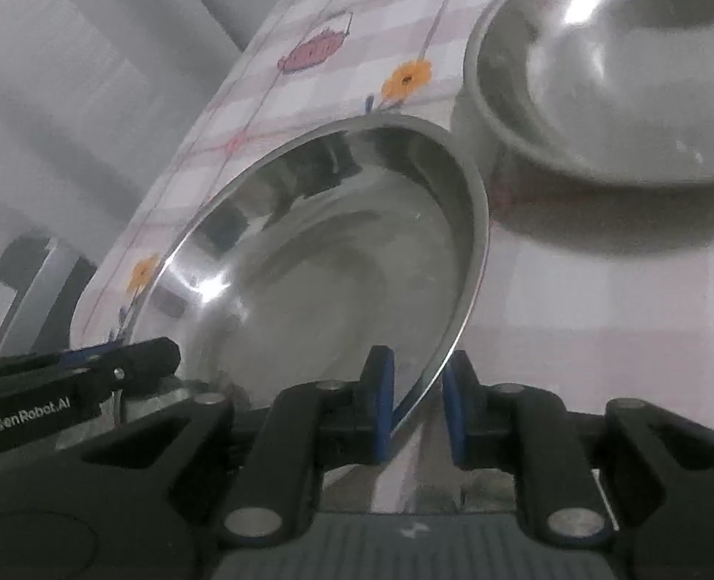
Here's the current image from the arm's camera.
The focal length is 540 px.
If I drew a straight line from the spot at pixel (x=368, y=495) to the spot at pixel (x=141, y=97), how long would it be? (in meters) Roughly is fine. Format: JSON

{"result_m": 1.26}

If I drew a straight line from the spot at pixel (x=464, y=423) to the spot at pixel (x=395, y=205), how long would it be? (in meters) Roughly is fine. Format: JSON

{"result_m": 0.14}

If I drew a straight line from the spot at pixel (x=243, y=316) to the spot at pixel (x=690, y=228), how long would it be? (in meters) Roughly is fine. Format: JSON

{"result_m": 0.19}

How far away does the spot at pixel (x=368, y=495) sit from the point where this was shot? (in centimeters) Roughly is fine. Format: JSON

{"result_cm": 19}

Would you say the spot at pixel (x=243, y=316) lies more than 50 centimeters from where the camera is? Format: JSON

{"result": false}

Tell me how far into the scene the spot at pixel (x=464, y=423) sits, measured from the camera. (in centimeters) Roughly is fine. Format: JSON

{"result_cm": 10}

